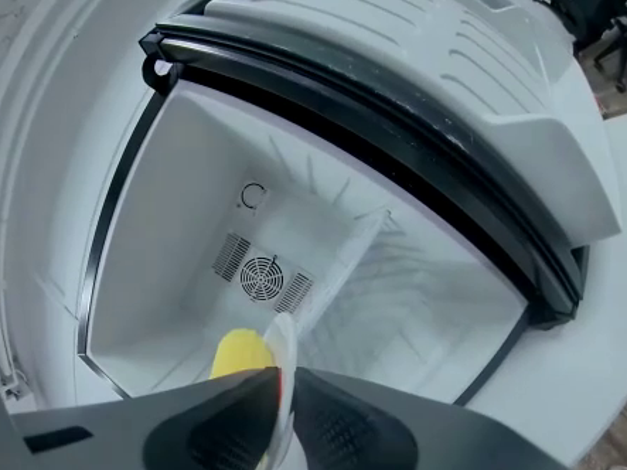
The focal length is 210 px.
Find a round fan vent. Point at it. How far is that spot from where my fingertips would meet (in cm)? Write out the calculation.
Where the fingertips would meet: pixel (272, 361), depth: about 10.7 cm
Round fan vent: pixel (259, 276), depth: about 38.9 cm
Ahead = object depth - fingertip depth = 38.9 - 10.7 = 28.2 cm
Right of the fingertips: about -4.2 cm
Down from the fingertips: about -2.4 cm
Distance = sqrt(ahead^2 + right^2 + down^2) = sqrt(28.2^2 + (-4.2)^2 + (-2.4)^2) = 28.6 cm
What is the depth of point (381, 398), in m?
0.069
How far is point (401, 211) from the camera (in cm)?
17.1
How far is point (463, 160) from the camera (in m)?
0.098
